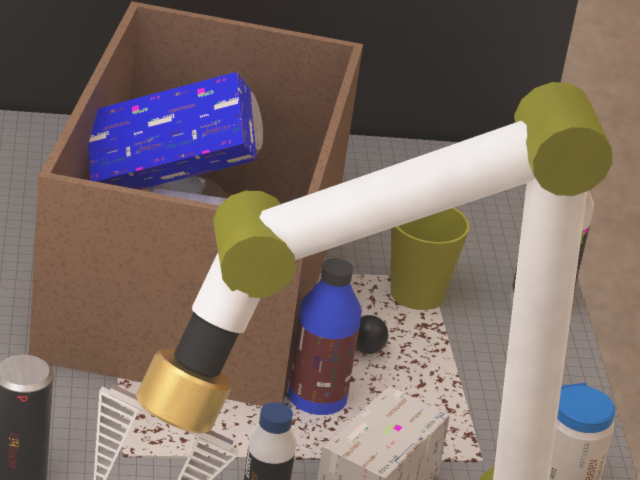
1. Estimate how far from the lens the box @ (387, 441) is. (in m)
1.90
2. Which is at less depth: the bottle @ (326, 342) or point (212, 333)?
point (212, 333)
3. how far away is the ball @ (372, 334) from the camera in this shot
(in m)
2.11
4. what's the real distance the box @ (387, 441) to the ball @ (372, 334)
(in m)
0.23
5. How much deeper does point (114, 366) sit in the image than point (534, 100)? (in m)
0.49
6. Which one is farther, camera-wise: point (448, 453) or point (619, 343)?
point (619, 343)
